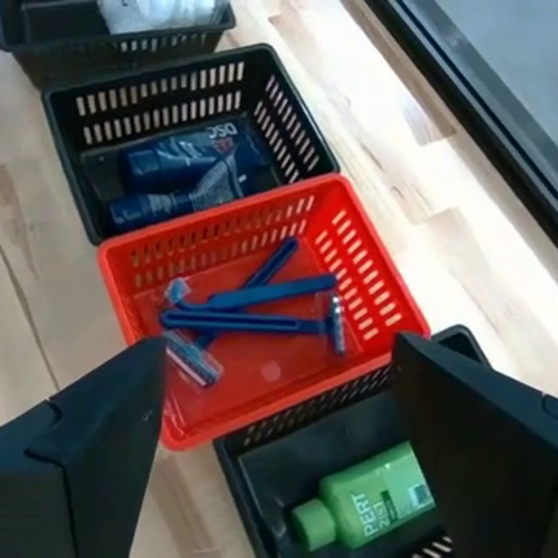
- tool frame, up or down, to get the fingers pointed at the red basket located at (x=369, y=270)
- Down.
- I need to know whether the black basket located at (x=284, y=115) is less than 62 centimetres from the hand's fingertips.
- Yes.
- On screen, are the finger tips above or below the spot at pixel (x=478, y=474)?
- Above.
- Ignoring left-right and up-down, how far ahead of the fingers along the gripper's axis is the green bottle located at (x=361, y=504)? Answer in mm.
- 108 millimetres.
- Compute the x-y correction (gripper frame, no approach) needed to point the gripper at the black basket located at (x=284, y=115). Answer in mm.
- Right 16 millimetres; up 40 millimetres.
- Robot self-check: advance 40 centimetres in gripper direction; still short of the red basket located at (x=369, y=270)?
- No.
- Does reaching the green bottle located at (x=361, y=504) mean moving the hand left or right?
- Right.
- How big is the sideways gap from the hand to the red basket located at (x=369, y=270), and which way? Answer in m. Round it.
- Right 0.06 metres.
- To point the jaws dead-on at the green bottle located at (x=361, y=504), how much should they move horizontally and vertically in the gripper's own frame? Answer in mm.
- Right 50 millimetres; down 146 millimetres.
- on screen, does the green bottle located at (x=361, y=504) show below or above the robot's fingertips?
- Below.
